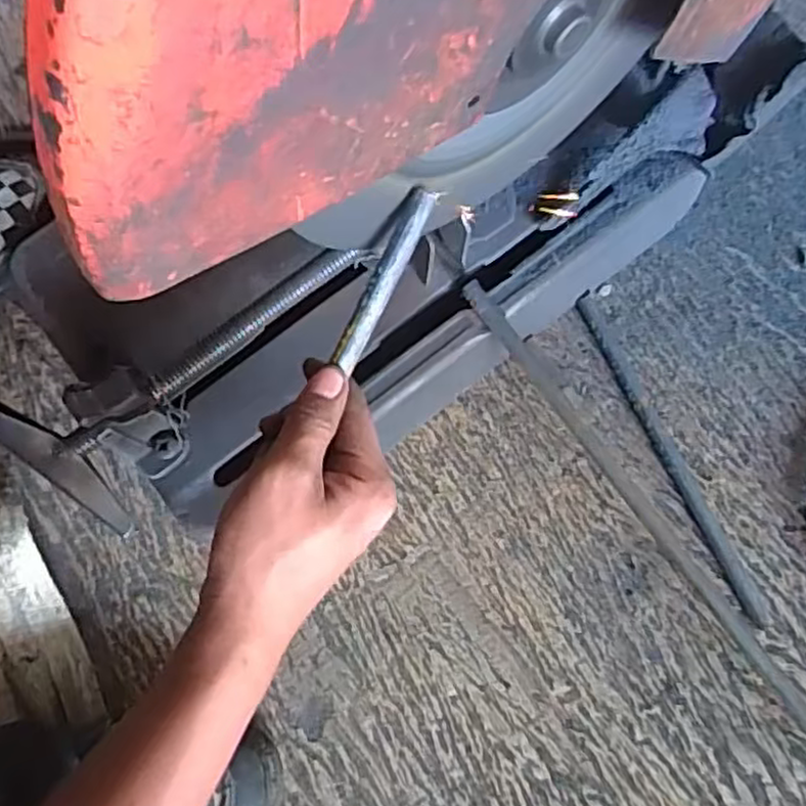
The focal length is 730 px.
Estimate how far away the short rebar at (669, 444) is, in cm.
51.9
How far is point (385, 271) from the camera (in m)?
0.325
